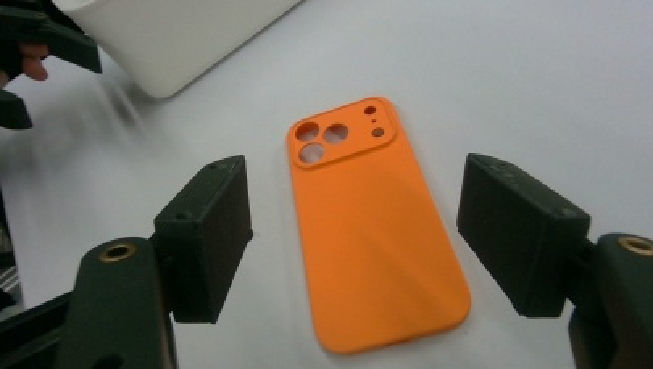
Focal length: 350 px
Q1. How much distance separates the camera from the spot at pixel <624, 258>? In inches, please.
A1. 2.5in.

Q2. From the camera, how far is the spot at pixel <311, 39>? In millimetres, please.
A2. 308mm.

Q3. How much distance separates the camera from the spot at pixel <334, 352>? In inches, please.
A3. 6.1in.

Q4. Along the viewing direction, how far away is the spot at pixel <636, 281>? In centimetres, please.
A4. 5.9cm.

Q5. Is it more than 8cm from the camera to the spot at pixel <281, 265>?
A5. Yes.

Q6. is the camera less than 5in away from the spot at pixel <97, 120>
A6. No.

